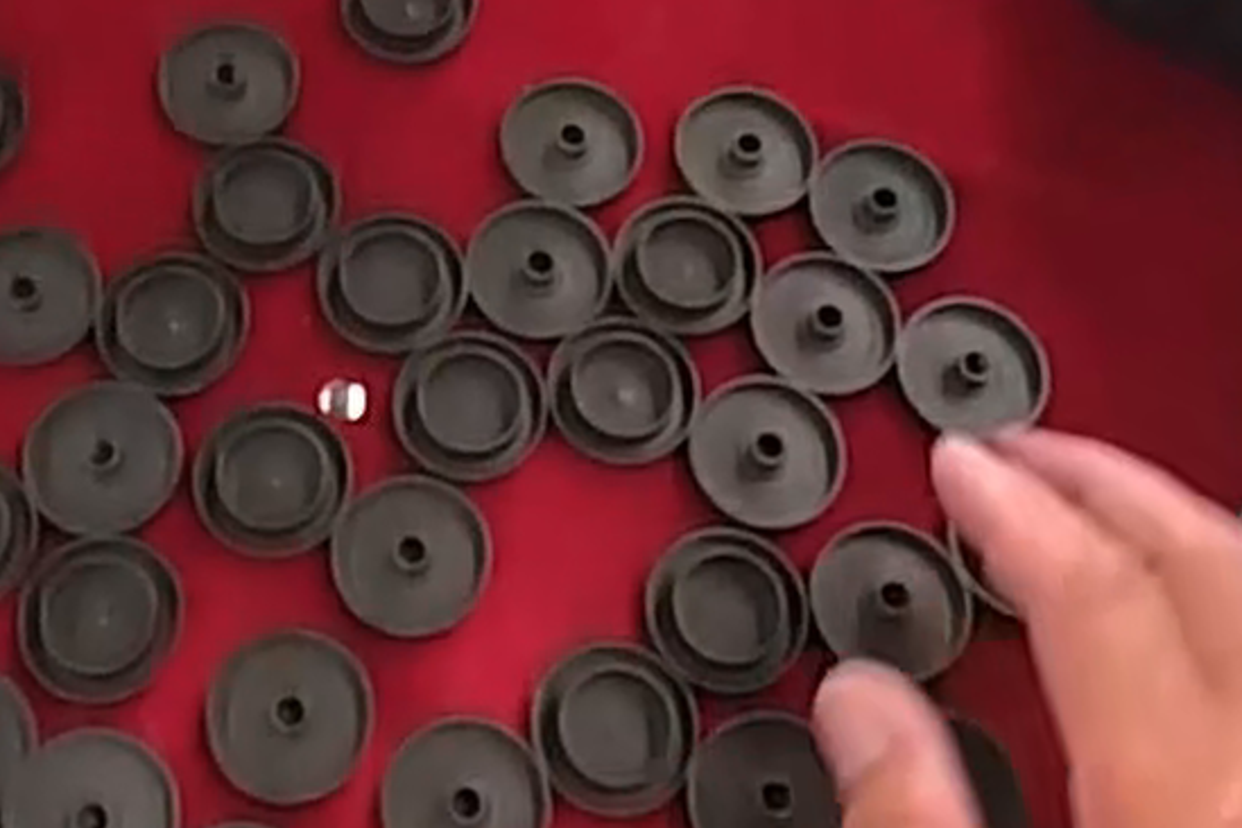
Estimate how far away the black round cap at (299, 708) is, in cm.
34.9
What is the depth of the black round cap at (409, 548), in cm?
36.3
